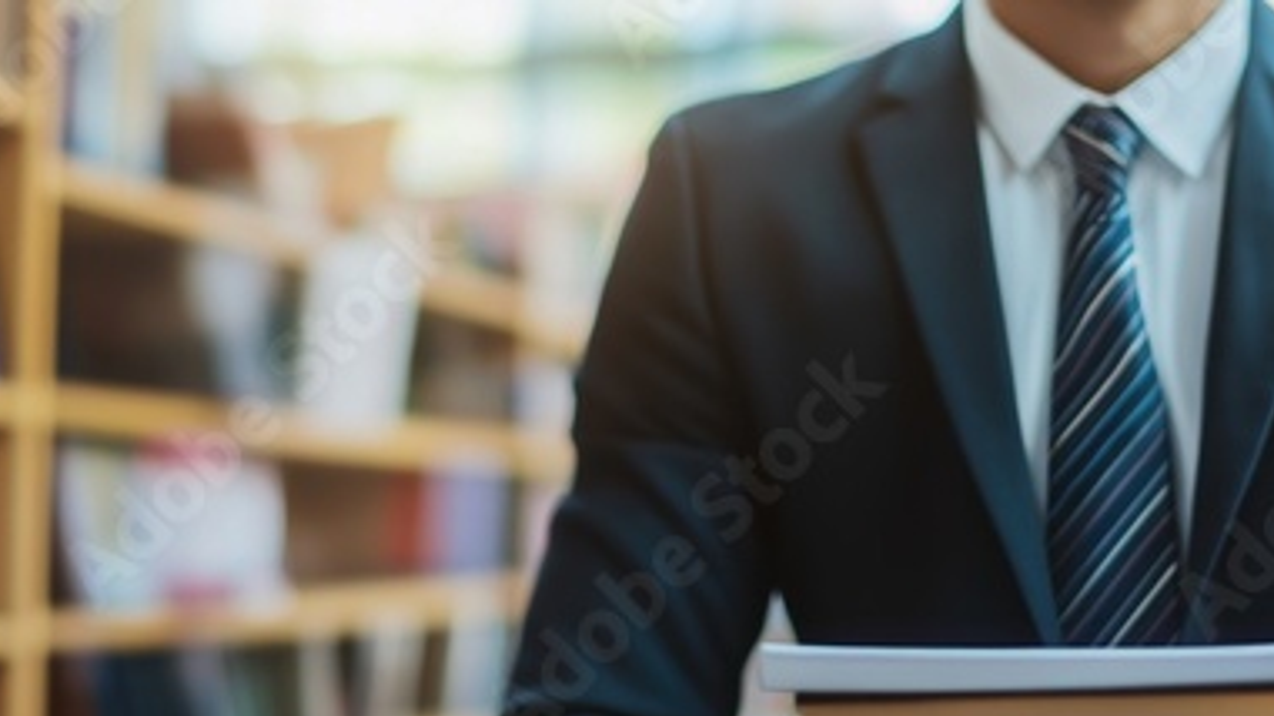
- the striped necktie at (x=1108, y=416) to pixel (x=1048, y=523) straight line (metres): 0.06
- measured depth of the striped necktie (metres): 1.54
- direct distance pixel (x=1054, y=61)–pixel (x=1075, y=373) (metres): 0.20
- pixel (x=1075, y=373) observed depth (metres): 1.55
- pixel (x=1054, y=61) range from camera (metres): 1.67
- depth of pixel (x=981, y=359) (metres): 1.57
